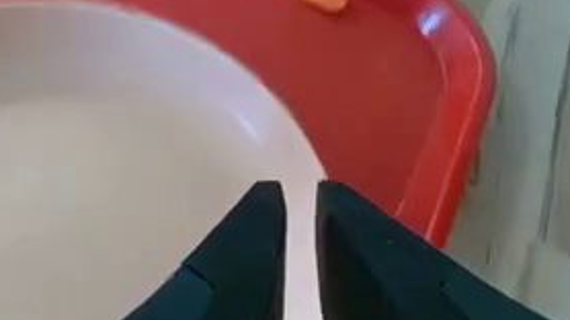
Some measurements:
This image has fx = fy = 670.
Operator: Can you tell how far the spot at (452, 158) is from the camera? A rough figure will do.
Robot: about 34 centimetres
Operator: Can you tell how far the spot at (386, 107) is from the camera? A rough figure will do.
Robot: about 37 centimetres
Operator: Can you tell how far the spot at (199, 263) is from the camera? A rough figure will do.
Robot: about 8 centimetres
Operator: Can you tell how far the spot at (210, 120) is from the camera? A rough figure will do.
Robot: about 32 centimetres
